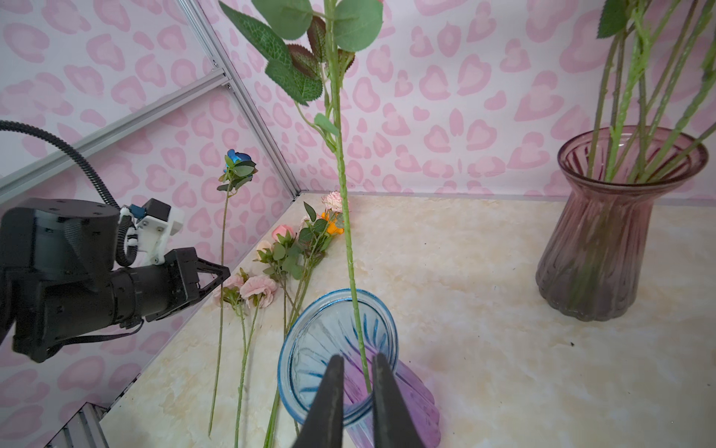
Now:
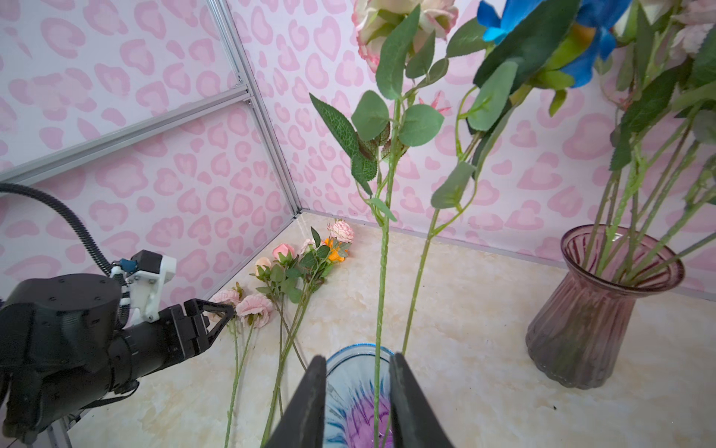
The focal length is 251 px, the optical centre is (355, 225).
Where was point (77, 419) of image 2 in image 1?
[108, 410]
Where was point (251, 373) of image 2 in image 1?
[259, 350]
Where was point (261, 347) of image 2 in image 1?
[267, 325]
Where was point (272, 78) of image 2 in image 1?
[246, 55]
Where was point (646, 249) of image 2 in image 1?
[660, 143]
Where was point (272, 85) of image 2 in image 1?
[248, 64]
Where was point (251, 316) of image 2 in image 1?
[255, 297]
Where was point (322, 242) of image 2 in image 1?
[318, 216]
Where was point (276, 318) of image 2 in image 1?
[280, 296]
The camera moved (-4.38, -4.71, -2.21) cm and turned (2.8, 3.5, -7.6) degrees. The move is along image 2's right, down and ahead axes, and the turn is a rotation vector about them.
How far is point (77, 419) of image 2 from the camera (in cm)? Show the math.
In image 1: (108, 410)
Lens distortion: small, but non-square pixels can throw off triangulation
Depth ~ 51.5 cm
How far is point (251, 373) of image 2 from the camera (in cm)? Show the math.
In image 1: (259, 350)
Lens distortion: small, but non-square pixels can throw off triangulation
Depth ~ 48.6 cm
